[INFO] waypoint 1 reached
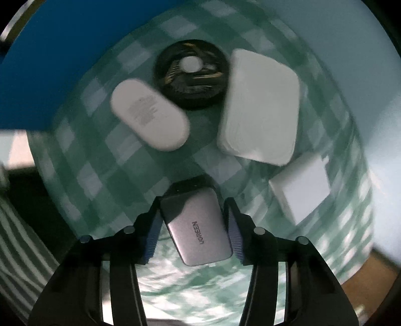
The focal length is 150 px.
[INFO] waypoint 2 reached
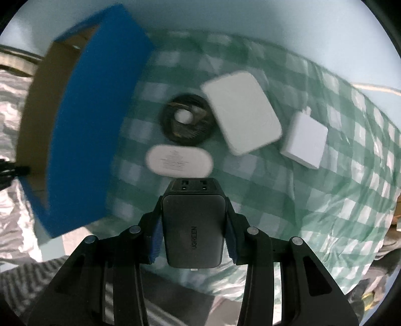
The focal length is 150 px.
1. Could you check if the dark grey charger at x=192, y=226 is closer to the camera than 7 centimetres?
No
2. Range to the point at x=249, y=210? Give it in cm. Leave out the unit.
18.8
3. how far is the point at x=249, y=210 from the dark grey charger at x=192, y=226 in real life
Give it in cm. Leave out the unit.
12.1
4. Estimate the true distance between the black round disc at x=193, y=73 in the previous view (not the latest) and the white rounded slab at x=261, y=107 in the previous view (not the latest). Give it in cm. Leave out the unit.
5.7
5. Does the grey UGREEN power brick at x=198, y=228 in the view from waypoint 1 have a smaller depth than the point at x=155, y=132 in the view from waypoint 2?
Yes
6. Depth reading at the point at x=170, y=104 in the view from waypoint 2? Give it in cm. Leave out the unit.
17.9
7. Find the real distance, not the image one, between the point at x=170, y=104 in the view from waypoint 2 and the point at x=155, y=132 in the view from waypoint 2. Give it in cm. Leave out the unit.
5.1
